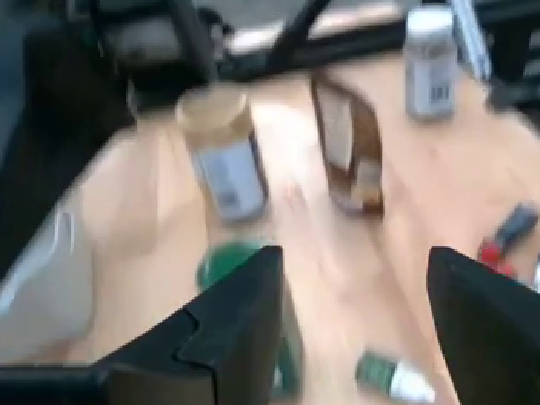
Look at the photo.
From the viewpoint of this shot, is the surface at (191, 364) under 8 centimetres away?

Yes.

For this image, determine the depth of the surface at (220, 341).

It's 6.7 centimetres away.

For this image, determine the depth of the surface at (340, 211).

The depth is 44.0 centimetres.

